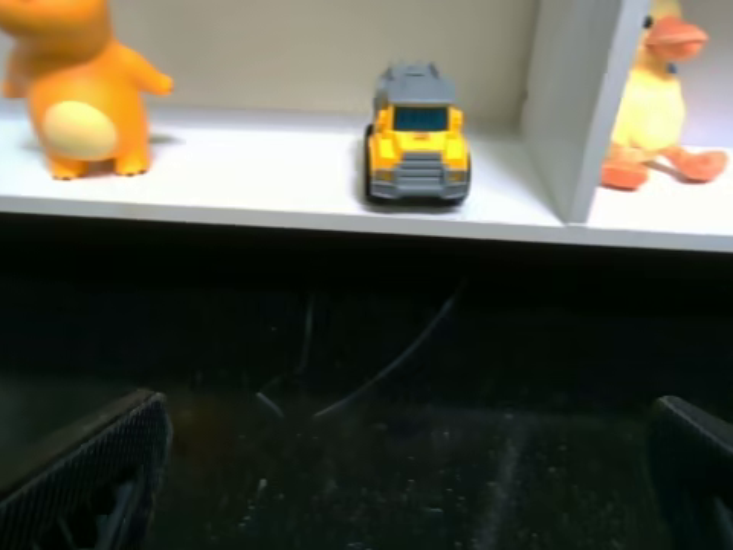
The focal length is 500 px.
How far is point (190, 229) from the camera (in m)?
0.465
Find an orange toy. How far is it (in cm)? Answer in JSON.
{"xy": [80, 75], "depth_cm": 29.0}
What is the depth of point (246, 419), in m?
0.284
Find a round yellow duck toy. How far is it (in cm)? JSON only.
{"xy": [651, 119], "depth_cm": 33.1}
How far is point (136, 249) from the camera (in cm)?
43.4
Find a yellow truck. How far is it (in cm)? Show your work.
Location: (416, 147)
Endpoints: (365, 134), (461, 134)
Size in pixels = 461 − 365 = 96 px
Actual size ≈ 5.5 cm
Depth = focal length × actual size / size in pixels = 500 × 5.5 / 96 = 28.6 cm
